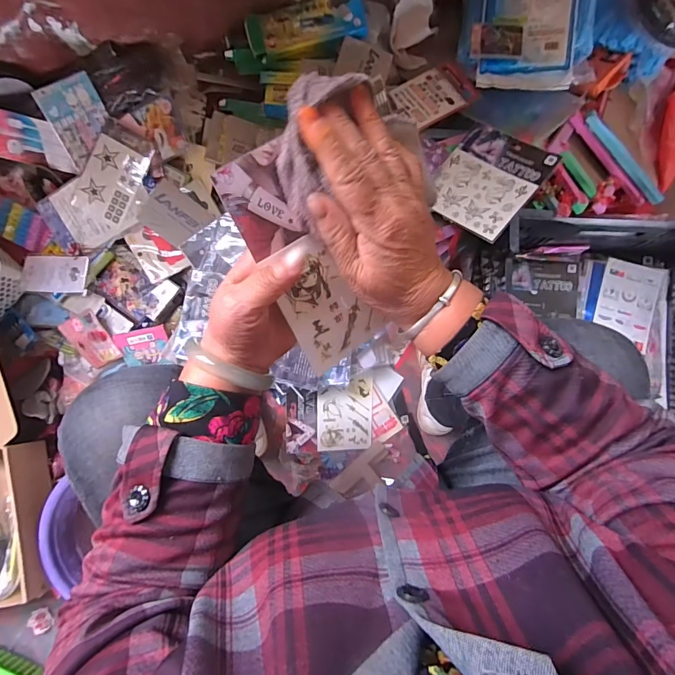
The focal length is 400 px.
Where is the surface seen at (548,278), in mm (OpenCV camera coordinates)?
(405, -112, 785)

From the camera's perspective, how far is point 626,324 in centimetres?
78.8

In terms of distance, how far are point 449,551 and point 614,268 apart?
761mm

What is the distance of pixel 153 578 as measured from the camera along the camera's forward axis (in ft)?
0.92

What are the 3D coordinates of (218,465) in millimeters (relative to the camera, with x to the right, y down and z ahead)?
(-89, 97, 299)

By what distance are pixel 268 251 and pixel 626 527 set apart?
0.29 m

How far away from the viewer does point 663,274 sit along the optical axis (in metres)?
0.80

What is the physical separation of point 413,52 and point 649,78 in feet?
1.40

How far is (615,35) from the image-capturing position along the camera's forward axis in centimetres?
74.5

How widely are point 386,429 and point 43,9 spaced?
89.6cm

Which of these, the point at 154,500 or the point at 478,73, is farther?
the point at 478,73

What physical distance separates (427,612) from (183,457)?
0.625 ft

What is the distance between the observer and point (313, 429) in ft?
2.55

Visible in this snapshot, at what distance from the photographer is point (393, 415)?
2.655 ft

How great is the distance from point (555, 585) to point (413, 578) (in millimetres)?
77

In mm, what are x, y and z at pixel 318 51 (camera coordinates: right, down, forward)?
(-33, -502, 746)

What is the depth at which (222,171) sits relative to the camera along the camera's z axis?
0.814 ft

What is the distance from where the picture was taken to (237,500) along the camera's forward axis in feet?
1.06

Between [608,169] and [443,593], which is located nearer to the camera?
[443,593]

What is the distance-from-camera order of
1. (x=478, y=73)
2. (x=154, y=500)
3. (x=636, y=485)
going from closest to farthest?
(x=636, y=485)
(x=154, y=500)
(x=478, y=73)

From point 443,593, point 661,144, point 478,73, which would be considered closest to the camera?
point 443,593

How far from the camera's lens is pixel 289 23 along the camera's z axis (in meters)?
0.73

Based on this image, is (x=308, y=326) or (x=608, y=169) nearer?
(x=308, y=326)
